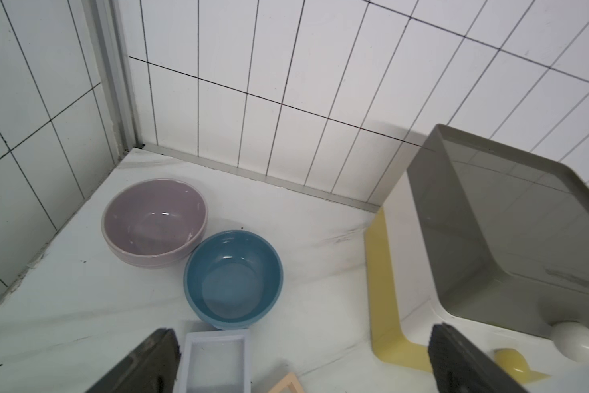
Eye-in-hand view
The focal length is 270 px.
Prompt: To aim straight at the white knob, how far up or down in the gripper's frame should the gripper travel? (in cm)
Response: Down: 11.5 centimeters.

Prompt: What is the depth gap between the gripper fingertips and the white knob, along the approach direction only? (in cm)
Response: 7.6 centimeters.

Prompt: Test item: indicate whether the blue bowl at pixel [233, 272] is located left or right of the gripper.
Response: Left.

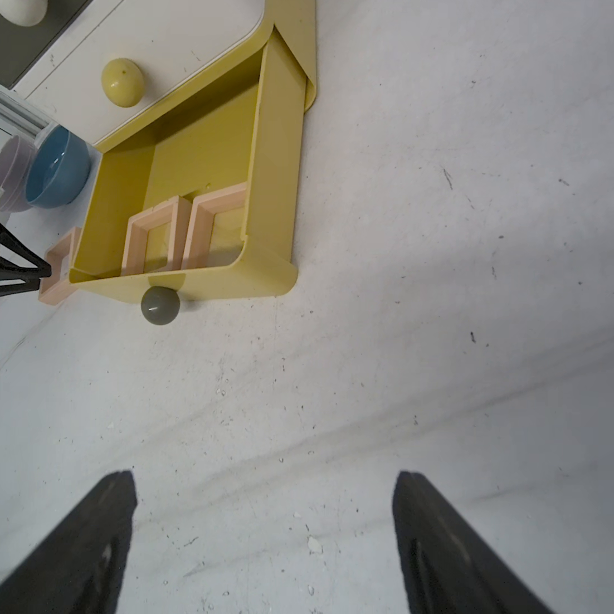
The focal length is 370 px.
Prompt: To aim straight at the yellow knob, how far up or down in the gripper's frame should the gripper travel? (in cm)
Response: Up: 8.8 centimeters.

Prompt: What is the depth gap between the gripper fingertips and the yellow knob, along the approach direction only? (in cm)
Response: 22.0 centimeters.

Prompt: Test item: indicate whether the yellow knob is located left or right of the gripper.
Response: Left.

